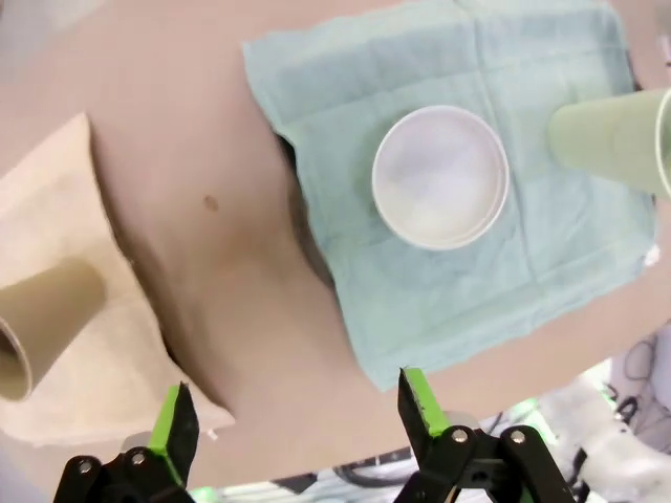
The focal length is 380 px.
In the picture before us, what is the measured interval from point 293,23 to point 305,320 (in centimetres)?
28.5

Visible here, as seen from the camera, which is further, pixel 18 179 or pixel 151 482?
pixel 18 179

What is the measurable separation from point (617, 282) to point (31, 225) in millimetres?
690

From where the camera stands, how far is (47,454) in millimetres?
442

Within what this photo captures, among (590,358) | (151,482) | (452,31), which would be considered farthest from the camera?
(590,358)

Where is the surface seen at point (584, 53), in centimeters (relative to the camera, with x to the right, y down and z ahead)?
(27.2, -21.7, 29.4)

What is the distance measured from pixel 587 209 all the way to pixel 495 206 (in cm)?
15.3

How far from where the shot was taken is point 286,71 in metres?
0.284

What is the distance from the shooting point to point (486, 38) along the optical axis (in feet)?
0.927

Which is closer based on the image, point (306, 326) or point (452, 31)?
point (452, 31)

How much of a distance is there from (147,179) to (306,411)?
0.993 feet

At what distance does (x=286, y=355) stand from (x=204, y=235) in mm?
151

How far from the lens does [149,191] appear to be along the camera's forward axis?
334mm

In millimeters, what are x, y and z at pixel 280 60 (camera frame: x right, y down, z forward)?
(-39, -167, 288)

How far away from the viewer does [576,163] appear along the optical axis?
29.1 cm

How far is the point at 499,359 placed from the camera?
405mm

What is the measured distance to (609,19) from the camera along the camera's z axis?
265 millimetres

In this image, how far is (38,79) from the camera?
0.289 meters

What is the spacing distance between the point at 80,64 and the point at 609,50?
0.558 metres

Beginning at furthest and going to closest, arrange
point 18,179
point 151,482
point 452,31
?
1. point 18,179
2. point 452,31
3. point 151,482

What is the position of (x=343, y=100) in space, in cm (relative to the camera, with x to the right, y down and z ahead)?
(1.4, -13.5, 30.3)

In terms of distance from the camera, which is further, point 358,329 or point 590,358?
point 590,358

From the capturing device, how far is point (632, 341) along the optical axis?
1.356ft
